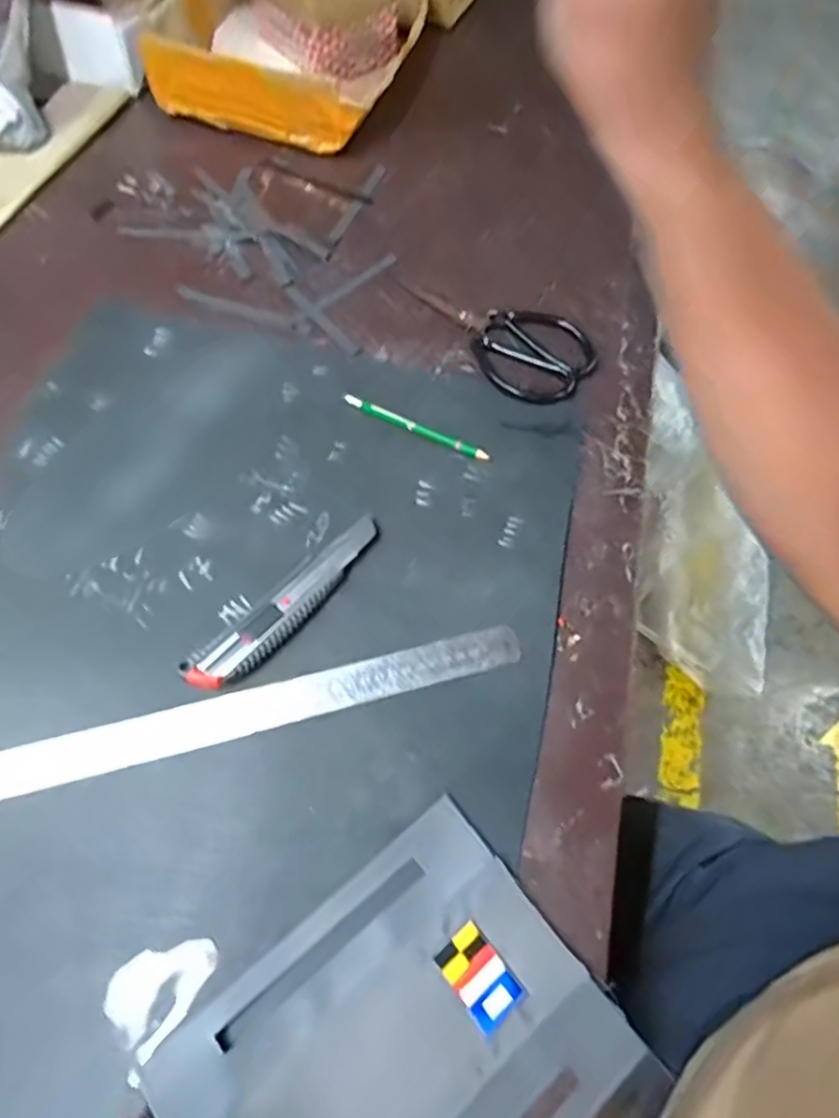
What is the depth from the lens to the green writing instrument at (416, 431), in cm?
54.5
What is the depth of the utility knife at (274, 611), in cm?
46.1
